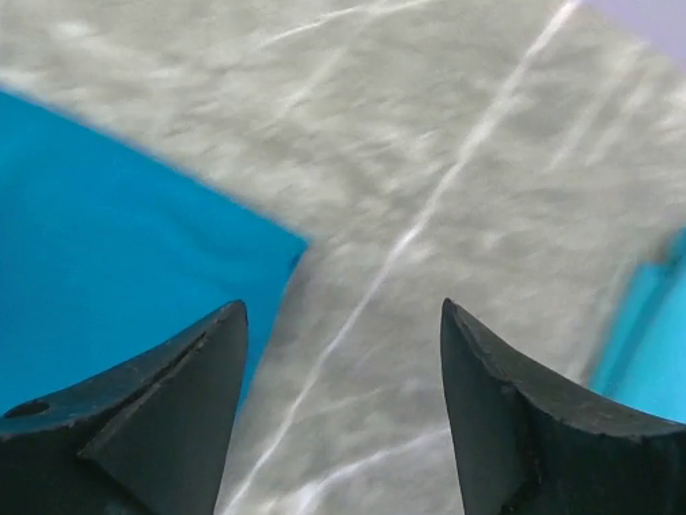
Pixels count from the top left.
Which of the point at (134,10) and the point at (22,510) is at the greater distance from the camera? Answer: The point at (134,10) is deeper.
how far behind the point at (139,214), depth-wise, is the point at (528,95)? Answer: I'd say 52 mm.
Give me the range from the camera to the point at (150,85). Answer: Maybe 207 mm.
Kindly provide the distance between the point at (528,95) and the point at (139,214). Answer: Just about 187 mm.
